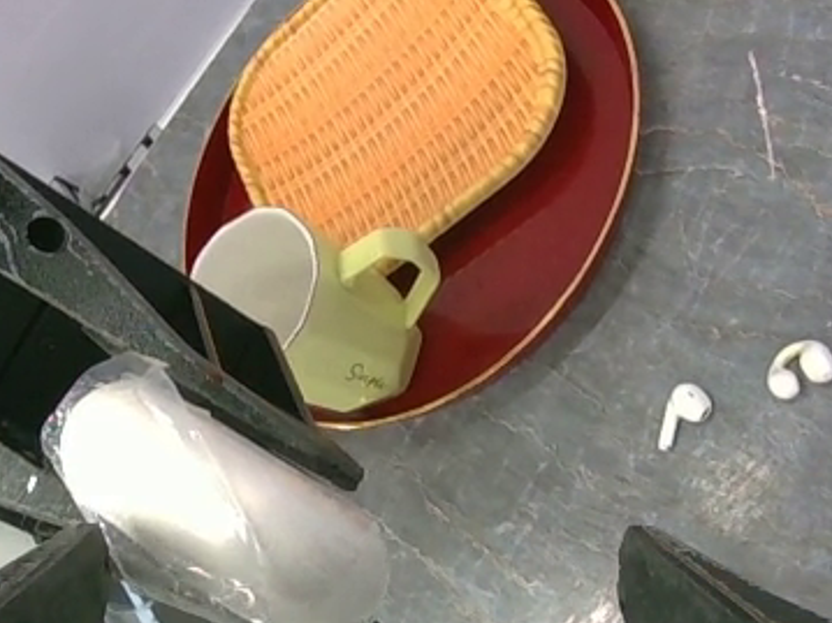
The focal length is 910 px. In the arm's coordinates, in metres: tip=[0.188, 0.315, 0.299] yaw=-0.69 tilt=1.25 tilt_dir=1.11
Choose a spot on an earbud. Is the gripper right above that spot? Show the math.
Earbud: pixel (819, 364)
Spot straight below the gripper: (361, 549)
Gap right in the image ≈ 0.047 m
Gap up in the image ≈ 0.111 m
Image right, in the arm's axes = (cos(yaw), sin(yaw)) = (cos(-0.69), sin(-0.69)) = (0.771, -0.637)
Image up, in the arm's axes = (-sin(yaw), cos(yaw)) = (0.637, 0.771)
Move = gap right × image right + gap up × image up = 0.047 × (0.771, -0.637) + 0.111 × (0.637, 0.771) = (0.107, 0.056) m
Target = tip + move = (0.188, 0.315) + (0.107, 0.056) = (0.295, 0.371) m
Distance to move = √(0.107² + 0.056²) = 0.121 m
Lined up (within 0.02 m)? 0.121 ≥ 0.02, so no
